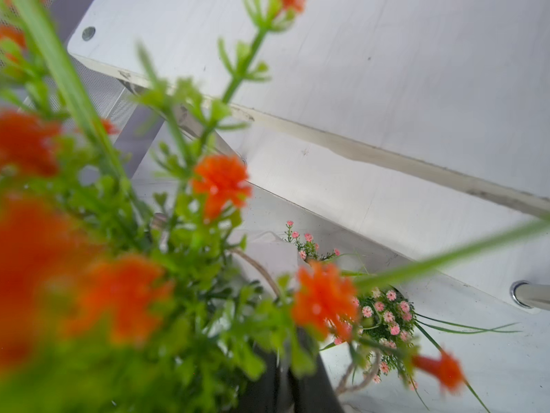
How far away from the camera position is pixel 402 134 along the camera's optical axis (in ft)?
0.33

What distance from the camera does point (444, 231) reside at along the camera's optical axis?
33.0cm

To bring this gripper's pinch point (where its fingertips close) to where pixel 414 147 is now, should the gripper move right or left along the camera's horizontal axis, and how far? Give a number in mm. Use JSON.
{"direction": "right", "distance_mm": 56}

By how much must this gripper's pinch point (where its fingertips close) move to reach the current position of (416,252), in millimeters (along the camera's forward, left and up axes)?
(240, -205, -13)

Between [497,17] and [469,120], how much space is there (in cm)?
5.1

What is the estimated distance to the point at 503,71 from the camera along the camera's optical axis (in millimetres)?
94

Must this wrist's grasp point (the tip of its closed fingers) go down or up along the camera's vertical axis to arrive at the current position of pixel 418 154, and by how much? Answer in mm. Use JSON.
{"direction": "up", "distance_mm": 70}

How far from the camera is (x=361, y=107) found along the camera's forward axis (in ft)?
0.36

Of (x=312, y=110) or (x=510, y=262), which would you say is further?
(x=510, y=262)

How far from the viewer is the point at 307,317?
0.07 m

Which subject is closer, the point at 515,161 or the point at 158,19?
the point at 515,161

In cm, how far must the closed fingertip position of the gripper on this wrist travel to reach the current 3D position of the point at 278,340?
3.0

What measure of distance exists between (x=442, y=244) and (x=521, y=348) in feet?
0.59

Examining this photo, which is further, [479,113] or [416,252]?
[416,252]

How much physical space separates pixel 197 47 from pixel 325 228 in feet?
1.17

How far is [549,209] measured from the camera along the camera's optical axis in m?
0.08

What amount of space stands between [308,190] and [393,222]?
14.5 centimetres

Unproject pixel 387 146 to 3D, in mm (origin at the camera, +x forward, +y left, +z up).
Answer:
(101, -51, 25)

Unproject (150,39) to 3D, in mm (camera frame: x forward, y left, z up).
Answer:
(168, 90, 112)

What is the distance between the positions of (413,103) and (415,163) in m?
0.03

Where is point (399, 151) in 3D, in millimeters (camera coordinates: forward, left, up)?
(99, -55, 23)

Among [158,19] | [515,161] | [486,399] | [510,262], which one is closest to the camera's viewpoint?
[515,161]

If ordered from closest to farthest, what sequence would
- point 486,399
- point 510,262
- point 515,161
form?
point 515,161 < point 510,262 < point 486,399

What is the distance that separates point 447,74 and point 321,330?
4.50 inches

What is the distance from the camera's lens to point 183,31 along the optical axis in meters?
0.16

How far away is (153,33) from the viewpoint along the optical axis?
0.17 m

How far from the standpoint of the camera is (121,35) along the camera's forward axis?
0.18 meters
